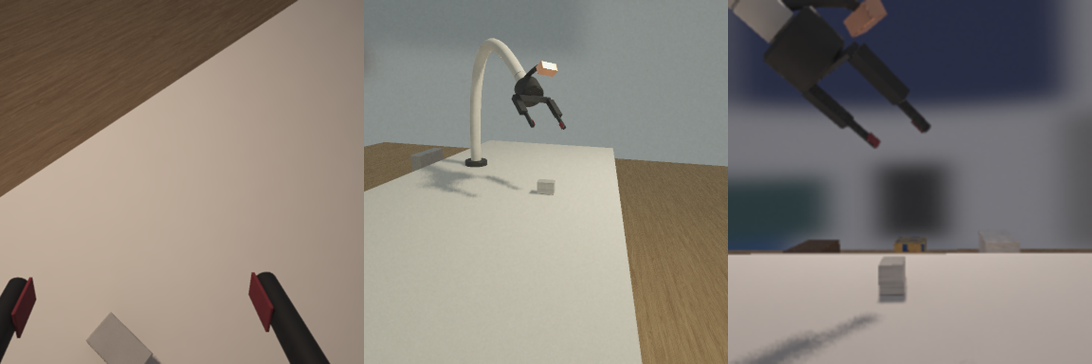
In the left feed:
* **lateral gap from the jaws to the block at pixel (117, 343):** Left 0.021 metres
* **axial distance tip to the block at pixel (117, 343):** 0.087 metres
